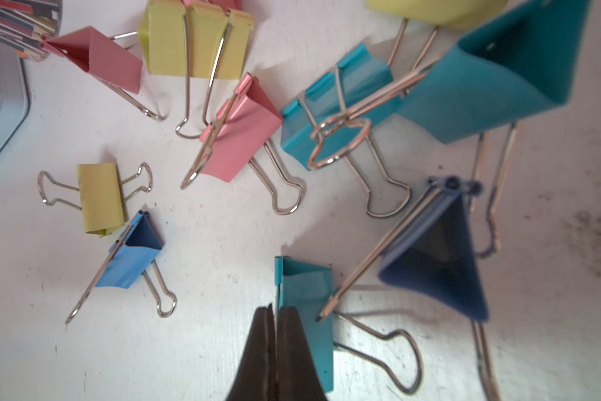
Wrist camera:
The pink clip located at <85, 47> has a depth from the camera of 15.0 cm.
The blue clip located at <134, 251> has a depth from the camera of 16.5 cm.
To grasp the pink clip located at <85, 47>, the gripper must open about 2.6 cm.
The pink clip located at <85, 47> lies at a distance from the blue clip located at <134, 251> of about 12.4 cm.
